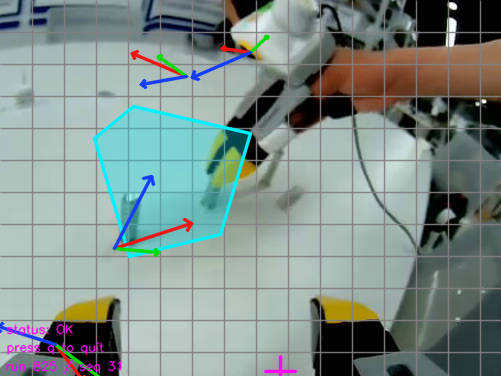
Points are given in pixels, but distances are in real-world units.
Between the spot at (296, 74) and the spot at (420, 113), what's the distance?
605.2 cm
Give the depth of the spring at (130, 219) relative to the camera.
20.0 cm
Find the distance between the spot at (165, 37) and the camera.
205.6 cm
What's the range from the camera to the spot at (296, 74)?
20.1 cm
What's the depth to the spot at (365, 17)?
199.8 cm
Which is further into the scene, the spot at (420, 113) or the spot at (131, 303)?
the spot at (420, 113)
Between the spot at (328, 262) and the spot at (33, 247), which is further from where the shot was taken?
the spot at (328, 262)
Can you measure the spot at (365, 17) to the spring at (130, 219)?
277.1 cm
